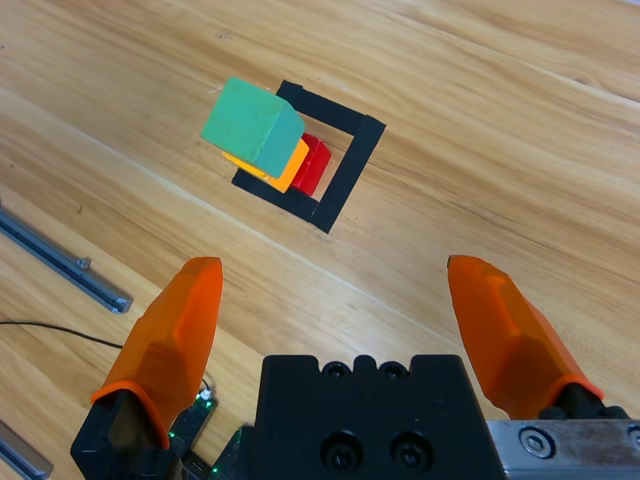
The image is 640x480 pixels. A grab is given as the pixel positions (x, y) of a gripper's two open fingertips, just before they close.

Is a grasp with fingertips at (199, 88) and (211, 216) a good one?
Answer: No

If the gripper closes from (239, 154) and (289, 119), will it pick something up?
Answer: No

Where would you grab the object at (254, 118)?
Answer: [[212, 174], [319, 98]]

